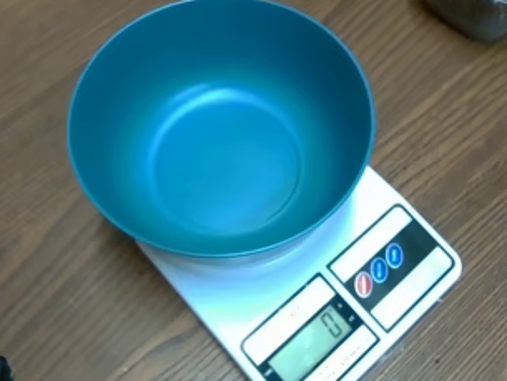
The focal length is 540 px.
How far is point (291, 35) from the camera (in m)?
0.336
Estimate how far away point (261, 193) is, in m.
0.348
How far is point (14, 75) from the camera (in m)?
0.429
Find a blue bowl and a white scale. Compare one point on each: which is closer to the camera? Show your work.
Blue bowl: at (221, 112), depth ≈ 36.9 cm
White scale: at (310, 305), depth ≈ 33.3 cm
Depths: 33.3 < 36.9
Closer to the camera: white scale
